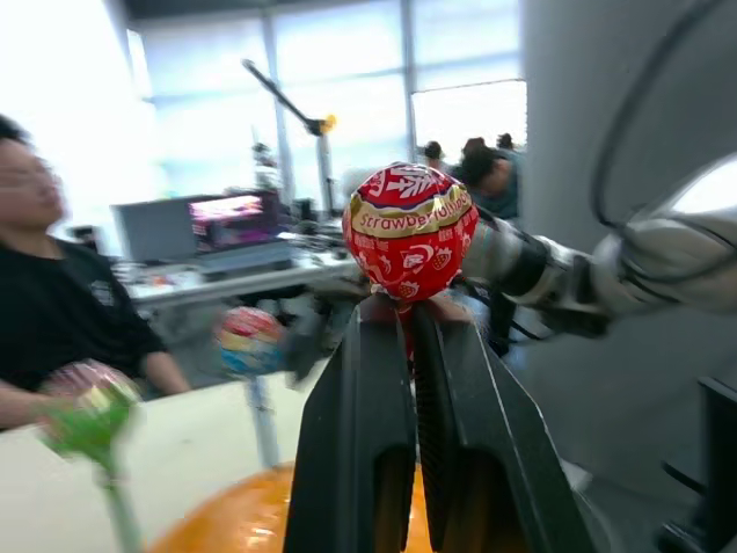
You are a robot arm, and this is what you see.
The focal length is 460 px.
[request] Let me know the depth of the surface at [612, 315]. Use centimeters. Roughly is fine. Tell me briefly.
[reply] Close to 37 centimeters.
[request] Which sits in front relative to the camera, the surface at [405, 164] or the surface at [670, 212]? Tell me briefly.
[reply] The surface at [405, 164], by the look of it.
[request] Please compare the surface at [428, 317] and the surface at [527, 260] and say which is nearer to the camera. Tell me briefly.
[reply] Going with the surface at [428, 317].
[request] Which of the surface at [11, 264] and the surface at [457, 188] is at the greater distance from the camera? Tell me briefly.
[reply] The surface at [11, 264] lies farther out.
[request] How much is the distance from the surface at [612, 315] to the surface at [457, 188] (centimeters)? Roughly is fine. Tell me briefly.
[reply] About 34 centimeters apart.
